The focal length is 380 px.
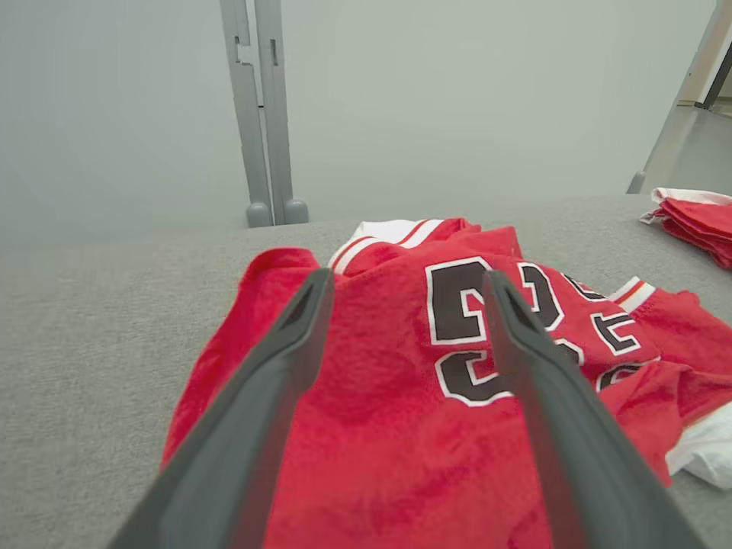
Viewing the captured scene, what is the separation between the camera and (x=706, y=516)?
16.8cm

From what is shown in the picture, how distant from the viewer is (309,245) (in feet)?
1.155

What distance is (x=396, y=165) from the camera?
0.729 meters

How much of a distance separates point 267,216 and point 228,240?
35.3cm

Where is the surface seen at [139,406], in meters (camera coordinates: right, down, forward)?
(-0.122, 0.072, 0.210)

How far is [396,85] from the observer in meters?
0.637

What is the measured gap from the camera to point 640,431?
161mm

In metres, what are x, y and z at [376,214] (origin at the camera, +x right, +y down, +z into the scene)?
(0.023, -0.128, 0.783)

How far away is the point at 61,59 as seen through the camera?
1.592 feet

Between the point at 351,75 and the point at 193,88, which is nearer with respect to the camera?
the point at 193,88

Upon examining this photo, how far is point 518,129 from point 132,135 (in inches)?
28.02

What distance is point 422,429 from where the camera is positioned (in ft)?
0.611

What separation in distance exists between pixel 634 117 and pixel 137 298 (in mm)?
1084

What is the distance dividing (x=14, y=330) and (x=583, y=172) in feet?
3.500

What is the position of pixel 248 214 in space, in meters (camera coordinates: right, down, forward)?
(-0.213, -0.110, 0.692)

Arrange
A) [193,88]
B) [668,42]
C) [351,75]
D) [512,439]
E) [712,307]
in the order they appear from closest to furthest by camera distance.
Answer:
[512,439] < [712,307] < [193,88] < [351,75] < [668,42]

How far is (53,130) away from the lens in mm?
531

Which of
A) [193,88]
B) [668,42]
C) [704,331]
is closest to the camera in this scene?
[704,331]

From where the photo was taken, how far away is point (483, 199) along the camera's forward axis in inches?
33.37

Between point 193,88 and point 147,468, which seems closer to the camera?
point 147,468

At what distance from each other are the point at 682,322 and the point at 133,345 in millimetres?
346

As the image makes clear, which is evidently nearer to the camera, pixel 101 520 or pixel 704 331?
pixel 101 520

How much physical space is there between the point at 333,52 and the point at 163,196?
364 millimetres
